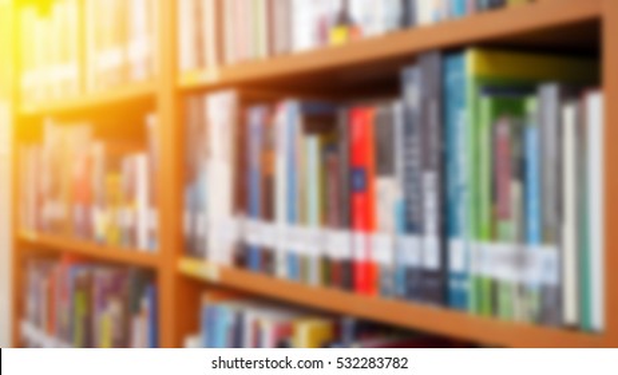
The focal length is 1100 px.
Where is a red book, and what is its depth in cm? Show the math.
Position in the image: (361, 197)
Endpoints: (360, 107), (363, 293)
Apparent span = √((363 − 360)² + (293 − 107)²) = 186 px
Actual span ≈ 23.5 cm
Depth = focal length × actual span / apparent span = 1100 × 23.5 / 186 = 139.0 cm
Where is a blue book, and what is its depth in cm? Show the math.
Position in the image: (456, 178)
Endpoints: (456, 52), (459, 307)
Apparent span = √((459 − 456)² + (307 − 52)²) = 255 px
Actual span ≈ 29.2 cm
Depth = focal length × actual span / apparent span = 1100 × 29.2 / 255 = 126.0 cm
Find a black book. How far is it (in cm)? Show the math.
Position in the image: (432, 178)
Endpoints: (430, 52), (435, 302)
Apparent span = √((435 − 430)² + (302 − 52)²) = 250 px
Actual span ≈ 29.0 cm
Depth = focal length × actual span / apparent span = 1100 × 29.0 / 250 = 127.6 cm
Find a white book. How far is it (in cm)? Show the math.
Position in the image: (595, 206)
Endpoints: (595, 91), (598, 330)
Apparent span = √((598 − 595)² + (330 − 91)²) = 239 px
Actual span ≈ 24.4 cm
Depth = focal length × actual span / apparent span = 1100 × 24.4 / 239 = 112.3 cm
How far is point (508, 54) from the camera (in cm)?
127.8
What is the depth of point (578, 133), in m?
1.142
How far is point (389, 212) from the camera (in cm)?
135.3
